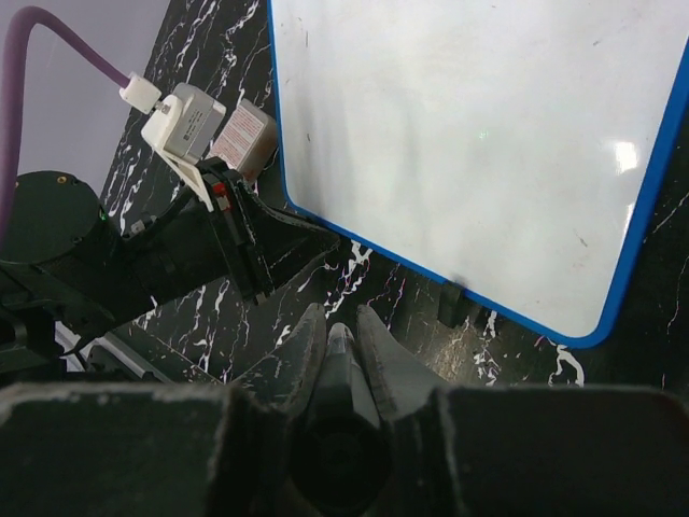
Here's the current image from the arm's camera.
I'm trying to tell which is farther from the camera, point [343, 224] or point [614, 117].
Point [343, 224]
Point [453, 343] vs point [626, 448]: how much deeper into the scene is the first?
Roughly 27.3 cm
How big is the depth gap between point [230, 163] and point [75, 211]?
Roughly 23.8 cm
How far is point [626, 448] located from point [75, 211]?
Roughly 25.2 cm
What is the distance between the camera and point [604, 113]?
Roughly 17.8 cm
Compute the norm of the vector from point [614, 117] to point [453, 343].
Roughly 17.9 cm
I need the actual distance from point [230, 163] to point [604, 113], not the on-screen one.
Roughly 36.8 cm
